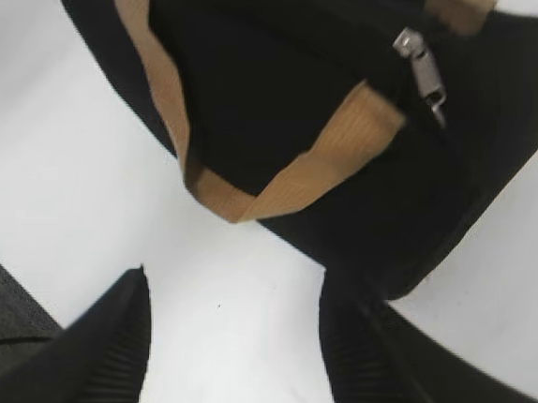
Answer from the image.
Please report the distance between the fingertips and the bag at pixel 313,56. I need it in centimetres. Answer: That's about 11.5 cm.
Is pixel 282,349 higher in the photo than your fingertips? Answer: No.
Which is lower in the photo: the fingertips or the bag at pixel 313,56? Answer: In the photo, the fingertips appear lower than the bag at pixel 313,56.
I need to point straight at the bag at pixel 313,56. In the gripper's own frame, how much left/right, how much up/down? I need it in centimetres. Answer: It's 3.4 cm right and 5.1 cm up.
